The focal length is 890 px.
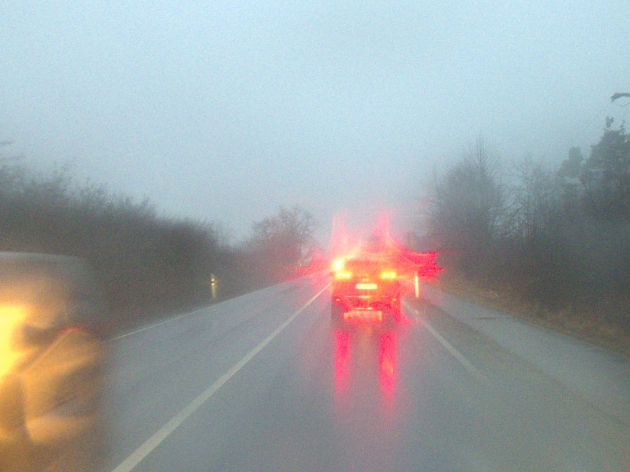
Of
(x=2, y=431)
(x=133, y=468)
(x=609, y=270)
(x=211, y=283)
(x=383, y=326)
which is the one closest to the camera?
(x=133, y=468)

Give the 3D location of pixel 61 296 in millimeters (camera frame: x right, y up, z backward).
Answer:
(-2611, -601, -9469)

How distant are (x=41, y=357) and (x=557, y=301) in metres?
22.1

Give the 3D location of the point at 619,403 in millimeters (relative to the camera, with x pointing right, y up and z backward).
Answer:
(3652, -1923, -10436)

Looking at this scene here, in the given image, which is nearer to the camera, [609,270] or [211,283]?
[211,283]

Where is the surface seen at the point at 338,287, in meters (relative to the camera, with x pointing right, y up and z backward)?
(0.57, -1.17, -21.42)

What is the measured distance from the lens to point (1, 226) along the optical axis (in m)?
36.9

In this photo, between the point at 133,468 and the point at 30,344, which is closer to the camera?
the point at 133,468

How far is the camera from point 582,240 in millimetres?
51267

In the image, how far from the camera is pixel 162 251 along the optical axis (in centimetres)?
5016

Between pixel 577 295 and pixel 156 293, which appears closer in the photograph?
pixel 577 295

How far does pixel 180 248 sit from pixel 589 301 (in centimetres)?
2901

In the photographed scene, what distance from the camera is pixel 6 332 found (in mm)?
7615

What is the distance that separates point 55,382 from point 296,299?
13.5m

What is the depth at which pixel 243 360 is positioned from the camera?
42.5ft

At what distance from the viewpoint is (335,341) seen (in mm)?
21312

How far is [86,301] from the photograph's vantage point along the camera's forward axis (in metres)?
8.57

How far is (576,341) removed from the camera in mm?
20876

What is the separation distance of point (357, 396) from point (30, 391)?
14257 mm

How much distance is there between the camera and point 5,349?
296 inches

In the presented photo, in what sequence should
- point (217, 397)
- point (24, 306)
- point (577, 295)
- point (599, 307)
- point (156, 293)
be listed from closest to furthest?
point (24, 306), point (217, 397), point (599, 307), point (577, 295), point (156, 293)

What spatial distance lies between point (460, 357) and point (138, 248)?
38.0 metres

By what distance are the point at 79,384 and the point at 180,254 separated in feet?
138
